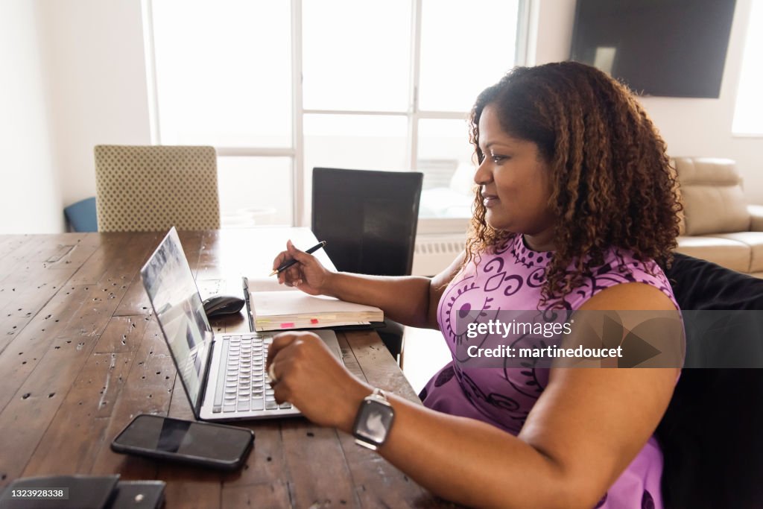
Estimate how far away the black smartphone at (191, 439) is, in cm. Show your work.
Opposite edges: (120, 432), (250, 453)
Actual size across the line of sight ≈ 17.4 cm
Size in the image = sqrt((250 - 120)^2 + (453 - 432)^2) = 132 px
Focal length ≈ 550 px
Depth = focal length * actual size / size in the image = 550 * 17.4 / 132 = 72.5 cm
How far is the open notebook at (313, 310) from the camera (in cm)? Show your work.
Opposite edges: (248, 312), (382, 311)
Actual size across the line of sight ≈ 29.0 cm
Size in the image = sqrt((382 - 248)^2 + (312 - 311)^2) = 134 px
Depth = focal length * actual size / size in the image = 550 * 29.0 / 134 = 119.0 cm
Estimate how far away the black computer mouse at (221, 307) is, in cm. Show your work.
Opposite edges: (204, 309), (245, 301)
Actual size across the line of sight ≈ 9.4 cm
Size in the image = sqrt((245 - 204)^2 + (309 - 301)^2) = 42 px
Depth = focal length * actual size / size in the image = 550 * 9.4 / 42 = 123.1 cm
